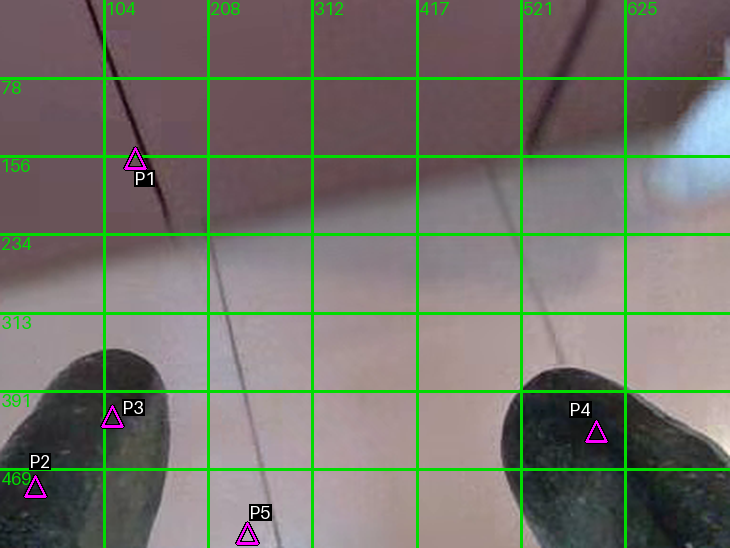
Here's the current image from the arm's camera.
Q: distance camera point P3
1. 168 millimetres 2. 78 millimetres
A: 2
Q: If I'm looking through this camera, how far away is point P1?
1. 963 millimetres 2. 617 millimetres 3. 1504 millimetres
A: 2
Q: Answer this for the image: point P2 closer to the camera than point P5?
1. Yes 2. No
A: 1
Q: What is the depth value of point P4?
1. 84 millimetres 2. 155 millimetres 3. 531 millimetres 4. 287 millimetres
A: 1
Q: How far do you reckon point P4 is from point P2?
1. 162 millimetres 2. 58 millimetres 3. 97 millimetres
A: 2
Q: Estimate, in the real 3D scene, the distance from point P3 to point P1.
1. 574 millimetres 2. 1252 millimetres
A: 1
